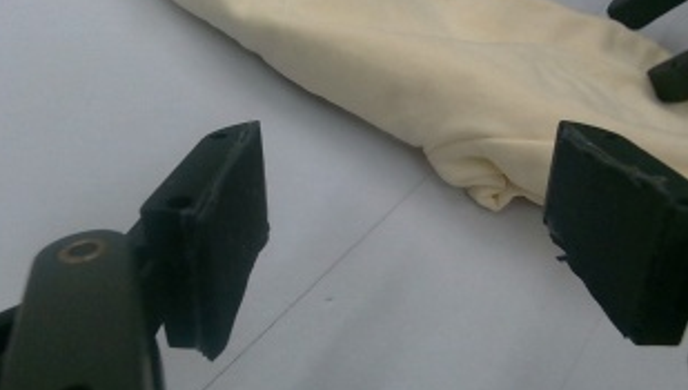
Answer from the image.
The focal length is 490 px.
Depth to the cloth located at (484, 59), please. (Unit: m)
0.208
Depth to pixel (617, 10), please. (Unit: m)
0.270
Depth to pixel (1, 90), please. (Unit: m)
0.224
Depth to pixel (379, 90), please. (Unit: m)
0.211
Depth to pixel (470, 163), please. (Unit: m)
0.203
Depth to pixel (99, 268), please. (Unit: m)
0.072
